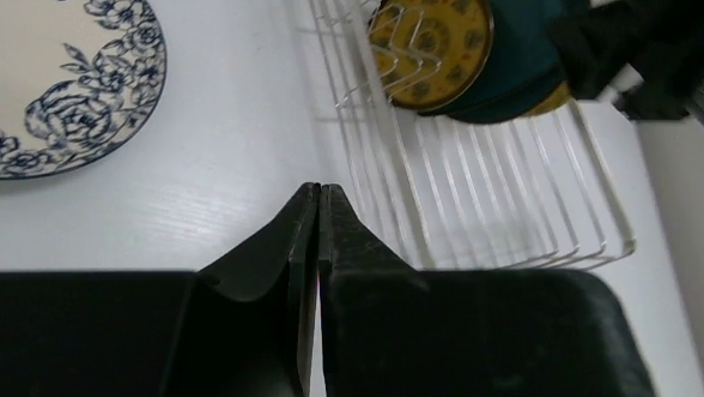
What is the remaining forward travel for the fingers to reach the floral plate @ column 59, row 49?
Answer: The approach depth from the fingertips to the floral plate @ column 59, row 49 is about 7.9 in.
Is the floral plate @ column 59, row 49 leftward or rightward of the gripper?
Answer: Relative to the end effector, the floral plate @ column 59, row 49 falls on the left.
